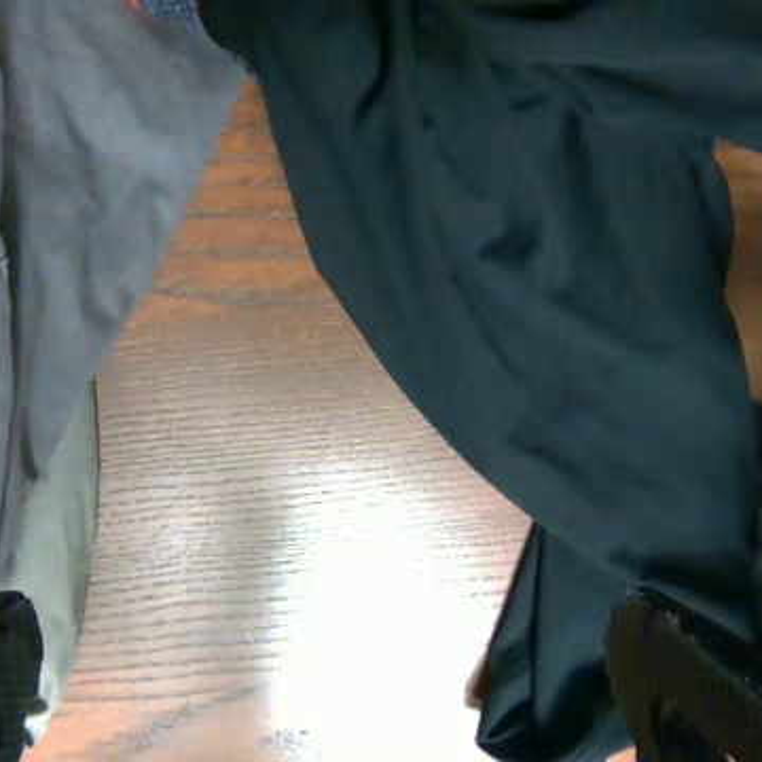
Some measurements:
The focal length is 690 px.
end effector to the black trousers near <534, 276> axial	0.210 meters.
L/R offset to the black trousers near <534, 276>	0.088 meters to the right.
